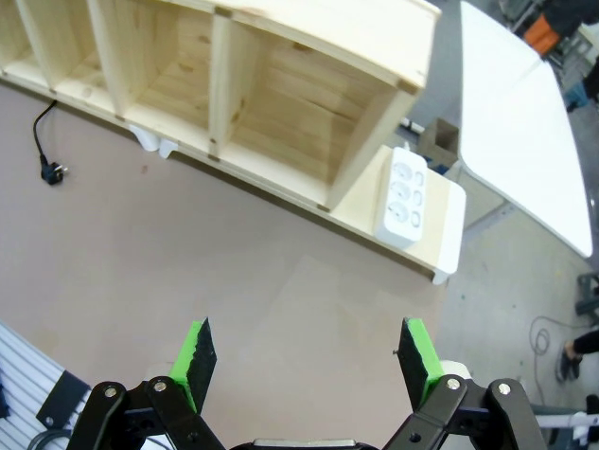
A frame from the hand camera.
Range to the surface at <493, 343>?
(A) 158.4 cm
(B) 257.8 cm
(A)
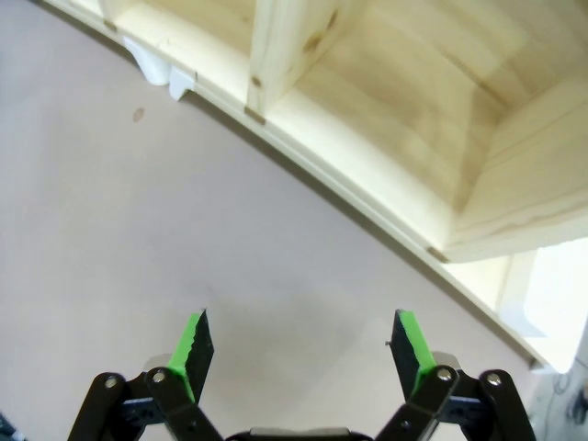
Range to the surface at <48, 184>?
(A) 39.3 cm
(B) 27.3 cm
(B)
